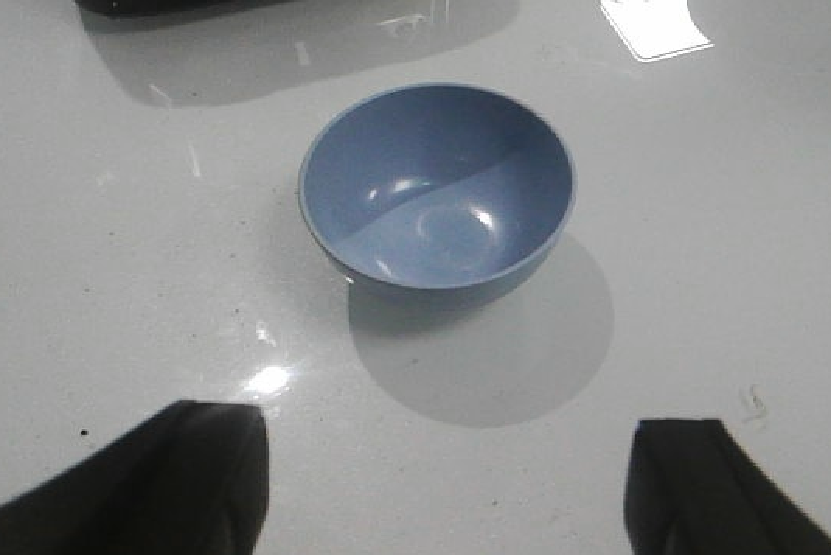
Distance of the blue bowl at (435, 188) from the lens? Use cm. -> 43.2
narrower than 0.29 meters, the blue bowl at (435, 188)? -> Yes.
